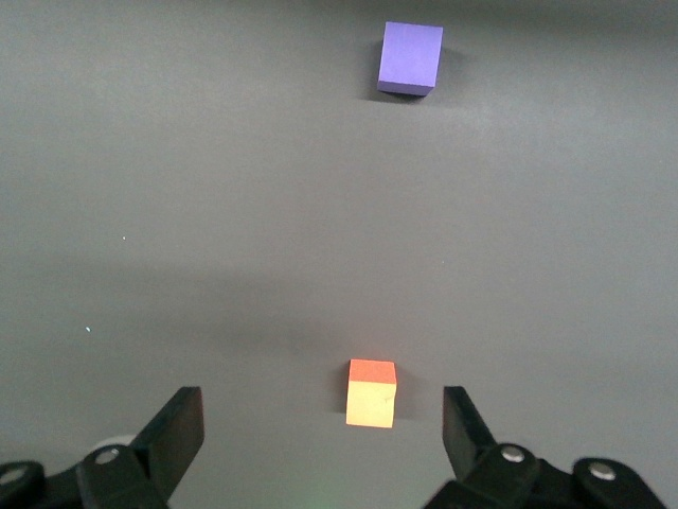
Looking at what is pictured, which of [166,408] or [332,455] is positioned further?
[332,455]

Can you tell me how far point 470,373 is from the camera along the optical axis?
0.57 metres

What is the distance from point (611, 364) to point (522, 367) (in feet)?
0.39

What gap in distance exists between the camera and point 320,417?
596mm

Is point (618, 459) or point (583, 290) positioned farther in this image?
point (618, 459)

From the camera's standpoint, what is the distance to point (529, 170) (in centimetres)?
50.4

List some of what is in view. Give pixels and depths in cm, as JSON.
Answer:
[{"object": "purple block", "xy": [410, 57], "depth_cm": 43.2}, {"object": "orange block", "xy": [372, 393], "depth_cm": 51.5}]

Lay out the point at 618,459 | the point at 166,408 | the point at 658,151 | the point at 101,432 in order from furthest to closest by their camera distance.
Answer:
the point at 101,432, the point at 618,459, the point at 658,151, the point at 166,408

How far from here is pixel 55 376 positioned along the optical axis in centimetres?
61.0

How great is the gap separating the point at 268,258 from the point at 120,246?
208 millimetres

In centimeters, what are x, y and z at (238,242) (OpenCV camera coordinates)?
(-13.7, -1.8, 54.7)

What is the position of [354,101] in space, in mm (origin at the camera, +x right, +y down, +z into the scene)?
(15, -189, 500)

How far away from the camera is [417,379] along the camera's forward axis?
57.4 cm

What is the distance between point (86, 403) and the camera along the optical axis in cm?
61.6

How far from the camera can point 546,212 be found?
1.685 ft

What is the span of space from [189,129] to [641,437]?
29.32 inches

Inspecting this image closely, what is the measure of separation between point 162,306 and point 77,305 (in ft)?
0.42

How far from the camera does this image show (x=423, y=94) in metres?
0.48
